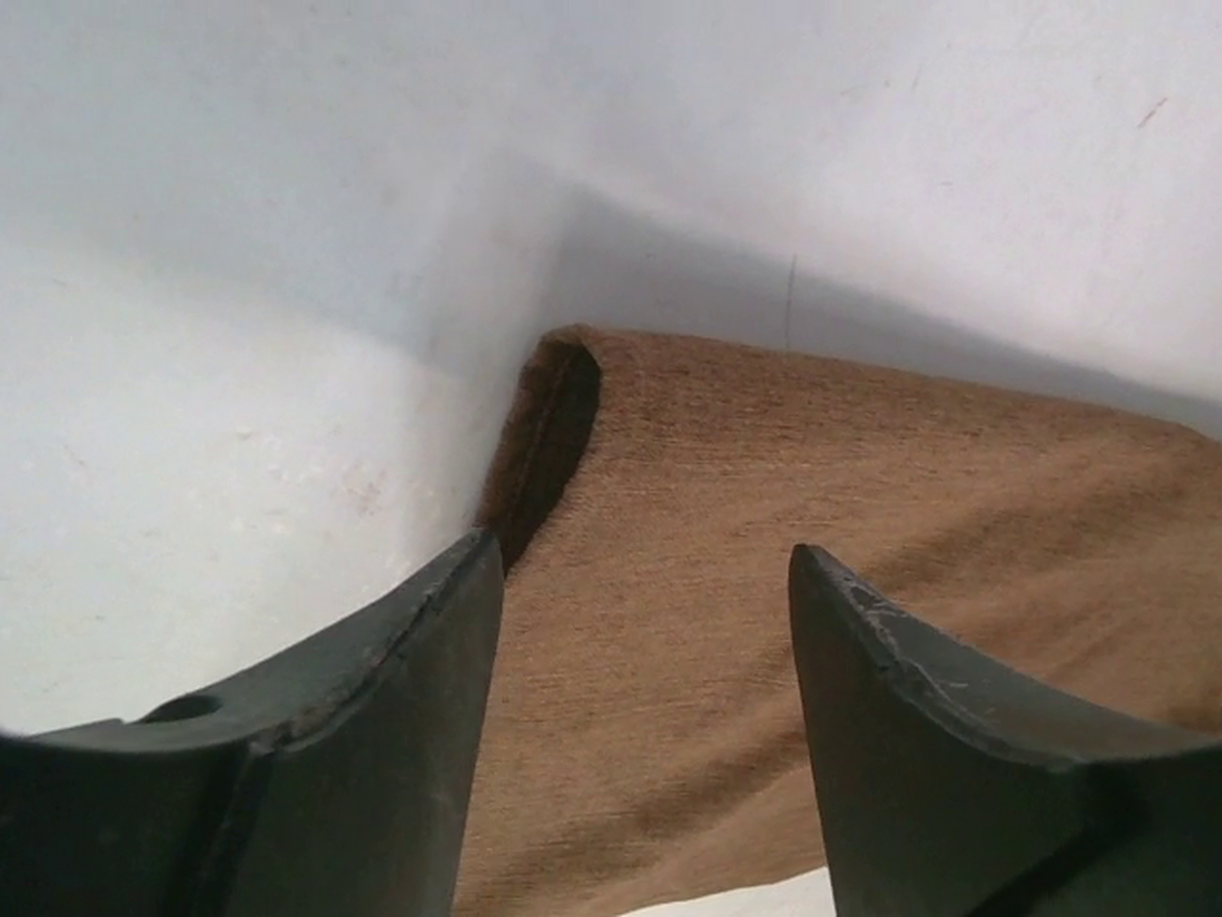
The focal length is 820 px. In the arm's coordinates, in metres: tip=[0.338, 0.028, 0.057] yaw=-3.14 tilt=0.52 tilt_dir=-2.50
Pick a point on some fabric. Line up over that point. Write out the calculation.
Fabric: at (1100, 543)
Spot straight below the gripper: (573, 462)
Gap right in the image: about 0.209 m
Gap up in the image: about -0.098 m
Image right, in the arm's axes = (cos(yaw), sin(yaw)) = (cos(-3.14), sin(-3.14)) = (-1.000, -0.002)
Image up, in the arm's axes = (-sin(yaw), cos(yaw)) = (0.002, -1.000)
Move = gap right * image right + gap up * image up = 0.209 * (-1.000, -0.002) + (-0.098) * (0.002, -1.000) = (-0.209, 0.098) m
New position = tip + move = (0.338, 0.028) + (-0.209, 0.098) = (0.129, 0.126) m
Length of the move = sqrt((-0.209)^2 + 0.098^2) = 0.231 m
Already lined up (within 0.02 m)? 0.231 >= 0.02, so no
